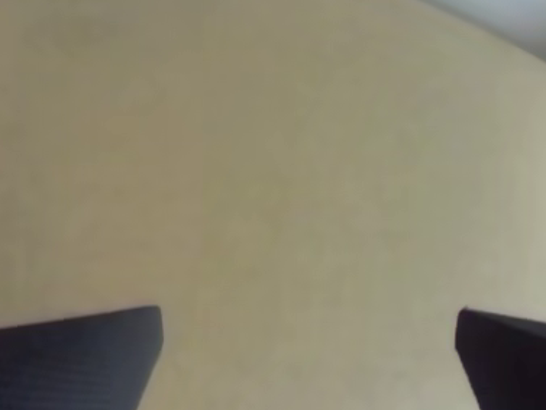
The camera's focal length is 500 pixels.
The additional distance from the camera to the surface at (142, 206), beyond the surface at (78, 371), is 25.2 cm.
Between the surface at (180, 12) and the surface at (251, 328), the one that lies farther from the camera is the surface at (180, 12).
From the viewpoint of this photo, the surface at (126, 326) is 9.1 cm away.
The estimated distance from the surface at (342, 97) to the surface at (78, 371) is 38.4 cm.
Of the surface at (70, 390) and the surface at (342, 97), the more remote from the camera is the surface at (342, 97).
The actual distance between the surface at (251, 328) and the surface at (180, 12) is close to 27.4 cm.
